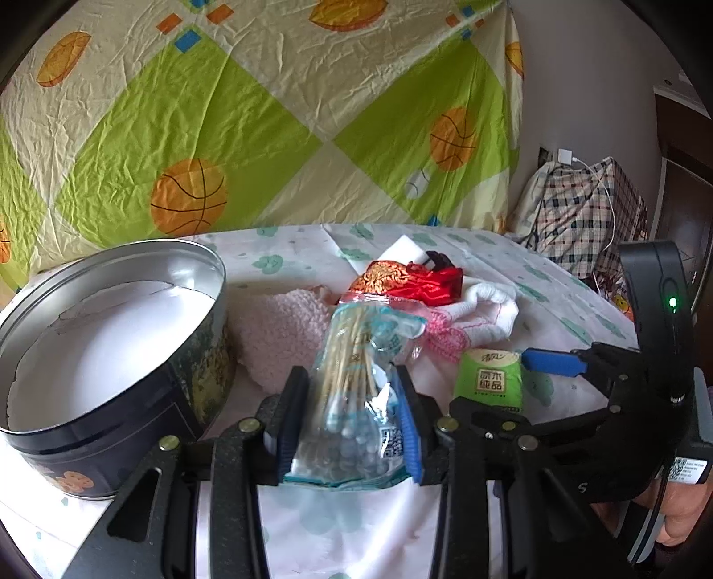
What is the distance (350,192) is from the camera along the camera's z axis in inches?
20.32

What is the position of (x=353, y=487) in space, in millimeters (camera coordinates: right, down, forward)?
(2, 72, 90)

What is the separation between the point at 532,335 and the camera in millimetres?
259

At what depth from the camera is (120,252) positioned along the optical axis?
23.6 cm

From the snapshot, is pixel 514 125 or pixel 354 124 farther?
pixel 514 125

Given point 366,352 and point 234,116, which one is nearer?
point 366,352

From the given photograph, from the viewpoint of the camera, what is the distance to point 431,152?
19.99 inches

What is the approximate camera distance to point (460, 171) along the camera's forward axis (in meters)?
0.55

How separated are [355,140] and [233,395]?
0.47 meters

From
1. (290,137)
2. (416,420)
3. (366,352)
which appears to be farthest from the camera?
(290,137)

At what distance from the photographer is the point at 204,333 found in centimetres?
13.7

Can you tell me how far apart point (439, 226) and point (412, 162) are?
0.17m

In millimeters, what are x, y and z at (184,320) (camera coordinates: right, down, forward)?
(-161, 16, 232)

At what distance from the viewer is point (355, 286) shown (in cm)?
26.5

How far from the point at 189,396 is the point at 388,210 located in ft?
1.74

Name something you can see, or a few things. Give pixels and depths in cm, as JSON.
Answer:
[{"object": "cotton-swab bag", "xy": [357, 379], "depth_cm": 10.0}]

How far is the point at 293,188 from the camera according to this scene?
46.6cm

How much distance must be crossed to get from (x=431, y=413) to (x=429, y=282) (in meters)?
0.16
